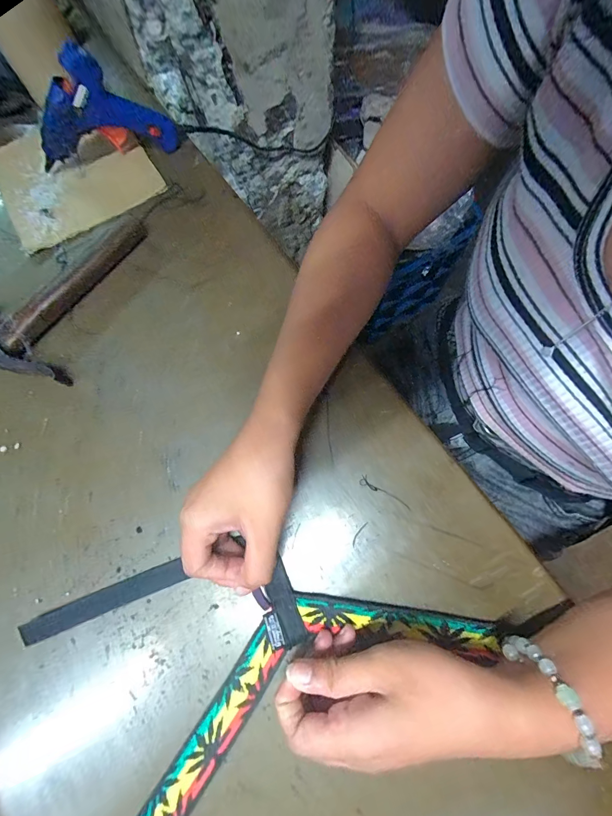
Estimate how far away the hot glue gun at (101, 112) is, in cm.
33.6
